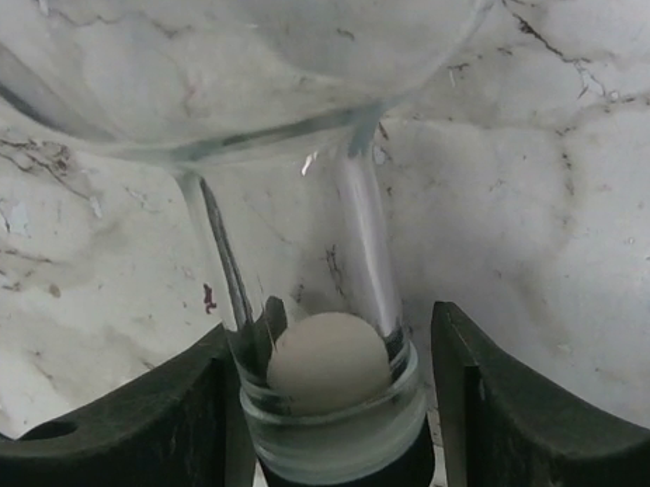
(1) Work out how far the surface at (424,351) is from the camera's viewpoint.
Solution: 16 centimetres
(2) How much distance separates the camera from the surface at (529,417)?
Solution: 8 centimetres
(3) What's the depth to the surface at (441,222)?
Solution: 14 centimetres
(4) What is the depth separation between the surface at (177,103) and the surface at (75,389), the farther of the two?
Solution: 5 centimetres
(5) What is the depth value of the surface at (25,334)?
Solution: 20 centimetres
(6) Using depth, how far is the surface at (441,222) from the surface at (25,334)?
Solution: 14 centimetres
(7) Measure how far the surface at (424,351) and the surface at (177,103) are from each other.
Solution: 9 centimetres
